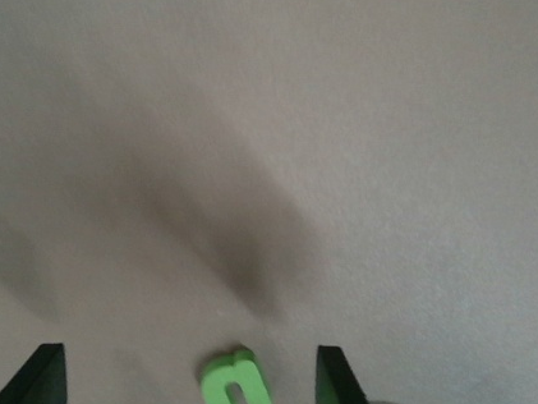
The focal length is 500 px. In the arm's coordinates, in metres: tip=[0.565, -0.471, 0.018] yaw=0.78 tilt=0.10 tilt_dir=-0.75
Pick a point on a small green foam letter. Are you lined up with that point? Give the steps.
Small green foam letter: pixel (238, 368)
Spot straight below the gripper: (193, 347)
Offset right in the image ≈ 0.016 m
Offset up in the image ≈ -0.004 m
Image right, in the arm's axes = (cos(yaw), sin(yaw)) = (cos(0.78), sin(0.78)) = (0.711, 0.703)
Image up, in the arm's axes = (-sin(yaw), cos(yaw)) = (-0.703, 0.711)
Move = offset right * image right + offset up * image up = 0.016 * (0.711, 0.703) + (-0.004) * (-0.703, 0.711) = (0.014, 0.008) m
Goal = tip + move = (0.565, -0.471) + (0.014, 0.008) = (0.579, -0.463) m
Length of the move = sqrt(0.014^2 + 0.008^2) = 0.016 m
Lined up (within 0.02 m)? 0.016 < 0.02, so yes
